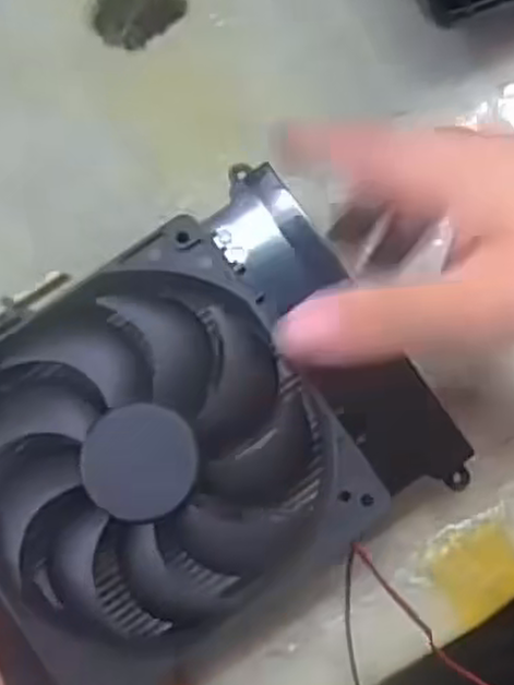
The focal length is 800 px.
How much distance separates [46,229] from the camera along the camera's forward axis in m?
0.387

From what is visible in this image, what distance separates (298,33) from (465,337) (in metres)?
0.229

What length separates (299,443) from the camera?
27.4cm

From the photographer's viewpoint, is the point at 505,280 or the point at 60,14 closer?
the point at 505,280

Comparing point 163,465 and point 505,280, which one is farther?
point 163,465

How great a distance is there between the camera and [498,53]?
0.382 metres

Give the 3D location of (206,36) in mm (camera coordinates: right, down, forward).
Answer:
(-23, -149, 396)

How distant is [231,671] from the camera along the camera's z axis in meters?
0.327

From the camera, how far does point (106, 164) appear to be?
389 millimetres

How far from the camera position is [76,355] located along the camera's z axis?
27.7 cm

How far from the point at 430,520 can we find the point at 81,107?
0.253 metres

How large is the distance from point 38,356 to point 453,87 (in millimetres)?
232

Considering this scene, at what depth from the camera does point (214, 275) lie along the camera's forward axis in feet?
0.892

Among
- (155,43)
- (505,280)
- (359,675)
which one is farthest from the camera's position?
(155,43)

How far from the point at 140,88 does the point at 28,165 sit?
64mm

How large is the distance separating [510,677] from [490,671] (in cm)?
1.1

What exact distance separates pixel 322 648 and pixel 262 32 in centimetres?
28.3

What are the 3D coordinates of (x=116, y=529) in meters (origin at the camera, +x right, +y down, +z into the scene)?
(-0.045, 0.061, 0.268)

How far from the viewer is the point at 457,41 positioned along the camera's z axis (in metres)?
0.386

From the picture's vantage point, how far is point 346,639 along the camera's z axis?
32.1 centimetres

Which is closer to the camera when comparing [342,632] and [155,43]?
[342,632]

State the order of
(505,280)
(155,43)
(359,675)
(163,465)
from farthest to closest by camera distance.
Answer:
(155,43)
(359,675)
(163,465)
(505,280)

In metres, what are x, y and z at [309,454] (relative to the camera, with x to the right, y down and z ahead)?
(0.019, 0.038, 0.275)
